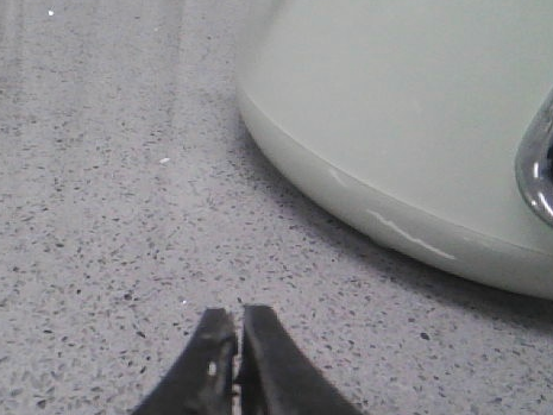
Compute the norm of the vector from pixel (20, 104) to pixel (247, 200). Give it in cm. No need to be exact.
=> I'd say 13 cm.
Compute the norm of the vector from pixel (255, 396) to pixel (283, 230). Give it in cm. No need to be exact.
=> I'd say 16 cm.
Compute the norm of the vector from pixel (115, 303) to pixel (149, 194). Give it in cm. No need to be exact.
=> I'd say 7 cm.
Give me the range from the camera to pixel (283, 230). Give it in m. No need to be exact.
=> 0.25 m from the camera.
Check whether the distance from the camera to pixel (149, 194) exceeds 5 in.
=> yes
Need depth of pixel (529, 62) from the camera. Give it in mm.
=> It's 172 mm away.
